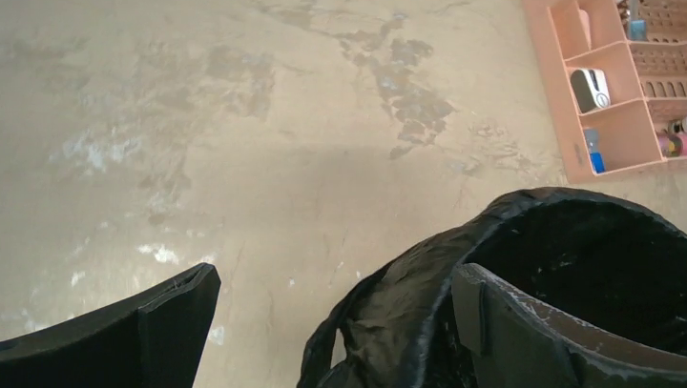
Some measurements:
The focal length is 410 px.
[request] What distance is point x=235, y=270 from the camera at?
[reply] ~40.8 cm
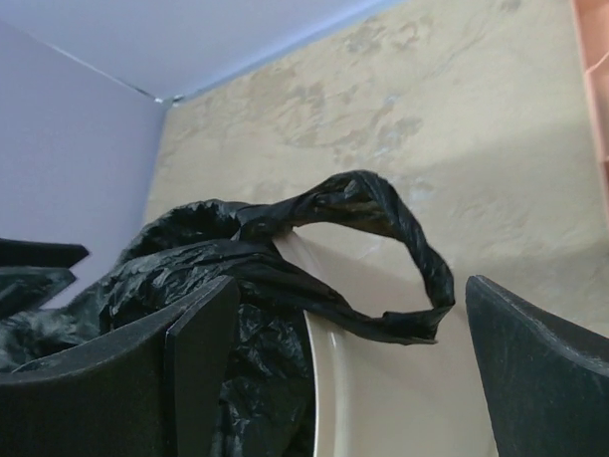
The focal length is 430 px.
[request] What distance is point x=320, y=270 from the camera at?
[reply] ~19.8 cm
